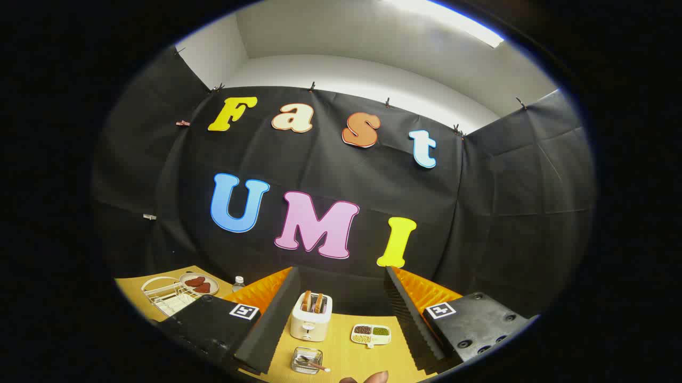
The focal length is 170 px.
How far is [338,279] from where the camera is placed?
0.754 meters

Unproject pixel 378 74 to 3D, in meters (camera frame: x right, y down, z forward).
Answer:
(0.288, -1.277, 1.155)

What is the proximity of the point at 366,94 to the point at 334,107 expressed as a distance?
0.395m

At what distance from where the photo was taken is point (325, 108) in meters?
0.880

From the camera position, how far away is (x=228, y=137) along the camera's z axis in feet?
2.562

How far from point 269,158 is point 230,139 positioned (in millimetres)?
317

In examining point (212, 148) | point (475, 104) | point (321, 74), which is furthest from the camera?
point (475, 104)

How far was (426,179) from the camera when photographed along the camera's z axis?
900 mm

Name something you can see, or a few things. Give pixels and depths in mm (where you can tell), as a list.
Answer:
- small bottle [238, 282]: 448 mm
- desk [341, 350]
- toaster [311, 317]: 402 mm
- small clear basket [307, 360]
- plate [199, 284]

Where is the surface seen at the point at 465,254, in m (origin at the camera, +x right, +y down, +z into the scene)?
(0.694, 0.374, 0.790)

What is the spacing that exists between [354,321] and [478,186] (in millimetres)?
1078

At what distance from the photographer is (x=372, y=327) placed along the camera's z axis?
1.762 feet

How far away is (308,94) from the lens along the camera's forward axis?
0.890 meters

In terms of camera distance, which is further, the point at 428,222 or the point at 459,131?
the point at 459,131

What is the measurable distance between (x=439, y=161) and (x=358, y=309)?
107.1 centimetres

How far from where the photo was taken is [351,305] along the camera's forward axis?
2.427ft

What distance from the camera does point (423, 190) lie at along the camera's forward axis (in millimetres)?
889

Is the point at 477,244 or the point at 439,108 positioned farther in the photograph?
the point at 439,108
